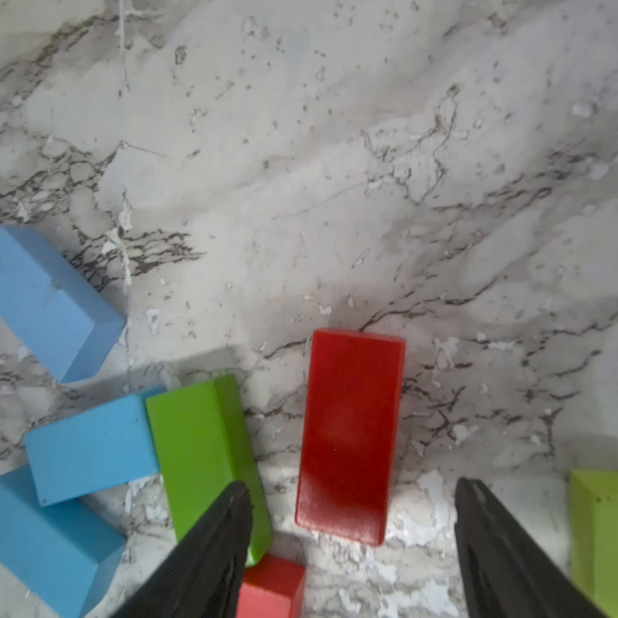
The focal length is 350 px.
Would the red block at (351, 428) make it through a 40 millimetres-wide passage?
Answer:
Yes
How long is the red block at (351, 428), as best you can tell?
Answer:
61 millimetres
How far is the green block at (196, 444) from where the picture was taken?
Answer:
120 millimetres
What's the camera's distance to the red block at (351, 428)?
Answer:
109 millimetres
